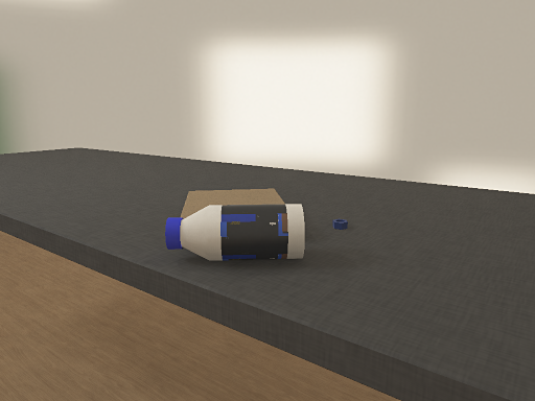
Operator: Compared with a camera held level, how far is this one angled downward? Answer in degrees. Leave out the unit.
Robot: 13
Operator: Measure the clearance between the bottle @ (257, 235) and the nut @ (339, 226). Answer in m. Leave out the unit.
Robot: 0.084
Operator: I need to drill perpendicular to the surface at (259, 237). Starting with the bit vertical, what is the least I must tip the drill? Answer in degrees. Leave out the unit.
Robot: 84
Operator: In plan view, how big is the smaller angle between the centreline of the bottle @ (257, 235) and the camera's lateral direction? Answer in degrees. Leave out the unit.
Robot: 3
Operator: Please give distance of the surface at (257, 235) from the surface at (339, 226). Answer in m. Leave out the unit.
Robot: 0.153
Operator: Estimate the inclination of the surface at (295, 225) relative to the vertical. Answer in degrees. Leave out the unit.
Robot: 30
